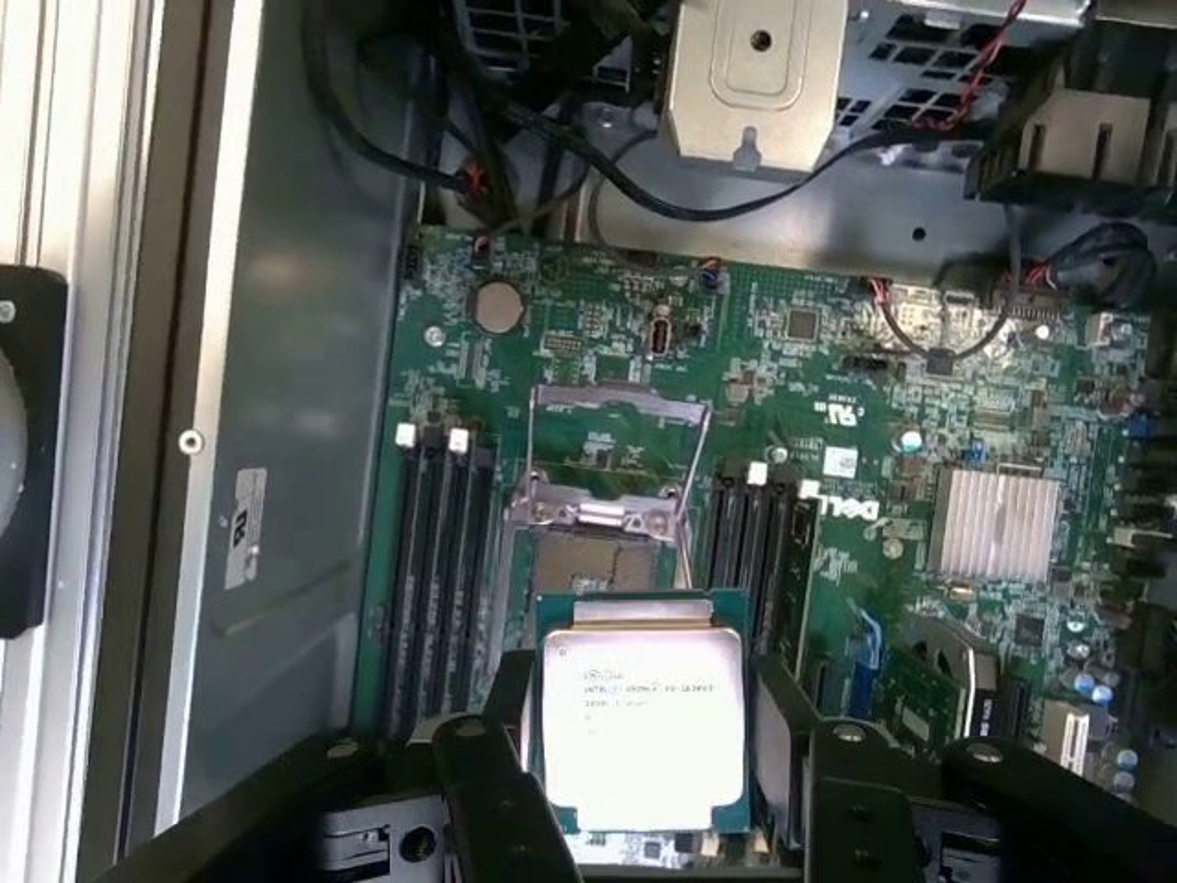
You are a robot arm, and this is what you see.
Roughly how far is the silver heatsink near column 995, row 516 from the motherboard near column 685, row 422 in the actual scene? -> ~12.8 centimetres
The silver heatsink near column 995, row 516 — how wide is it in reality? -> ~4.7 centimetres
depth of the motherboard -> ~29.3 centimetres
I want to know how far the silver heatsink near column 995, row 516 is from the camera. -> ~28.4 centimetres
